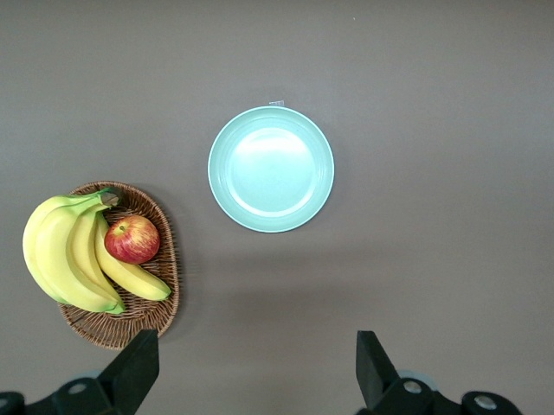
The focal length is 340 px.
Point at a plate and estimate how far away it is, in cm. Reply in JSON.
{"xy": [271, 169], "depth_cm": 54.4}
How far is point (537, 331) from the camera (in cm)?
56.8
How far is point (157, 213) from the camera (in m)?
0.53
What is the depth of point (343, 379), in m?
0.58
